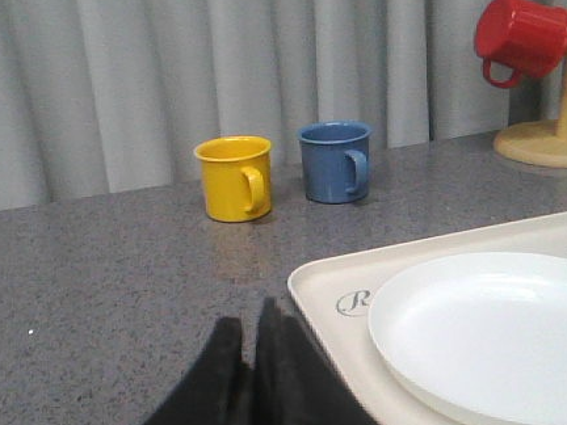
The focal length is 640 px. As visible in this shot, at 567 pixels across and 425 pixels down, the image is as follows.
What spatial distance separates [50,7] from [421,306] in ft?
1.621

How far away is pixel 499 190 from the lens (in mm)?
652

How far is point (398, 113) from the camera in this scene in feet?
2.647

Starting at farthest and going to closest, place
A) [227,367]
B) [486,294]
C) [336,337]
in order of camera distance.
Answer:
1. [486,294]
2. [336,337]
3. [227,367]

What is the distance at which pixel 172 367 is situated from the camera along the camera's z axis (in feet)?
1.360

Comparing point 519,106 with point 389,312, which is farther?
point 519,106

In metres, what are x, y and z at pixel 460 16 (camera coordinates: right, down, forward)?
(0.212, -0.236, 0.789)

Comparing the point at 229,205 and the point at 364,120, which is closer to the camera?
the point at 229,205

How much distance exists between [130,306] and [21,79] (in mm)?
331

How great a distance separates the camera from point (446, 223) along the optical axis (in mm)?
590

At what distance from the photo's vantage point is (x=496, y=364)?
0.388 meters

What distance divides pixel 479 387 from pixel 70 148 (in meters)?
0.535

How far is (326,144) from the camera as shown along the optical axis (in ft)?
2.077

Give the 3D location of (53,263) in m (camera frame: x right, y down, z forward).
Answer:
(-0.209, 0.046, 0.578)

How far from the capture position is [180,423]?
0.080 metres

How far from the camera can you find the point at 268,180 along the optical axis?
2.060ft

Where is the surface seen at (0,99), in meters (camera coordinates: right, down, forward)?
(-0.299, -0.120, 0.674)

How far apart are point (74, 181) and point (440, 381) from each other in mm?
515

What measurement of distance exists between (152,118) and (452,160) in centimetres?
34.7

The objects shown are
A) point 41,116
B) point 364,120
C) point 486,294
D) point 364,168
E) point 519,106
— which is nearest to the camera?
point 486,294

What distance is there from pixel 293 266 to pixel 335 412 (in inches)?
17.74

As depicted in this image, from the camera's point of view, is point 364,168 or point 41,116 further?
point 41,116

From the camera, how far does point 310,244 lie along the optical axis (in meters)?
0.571
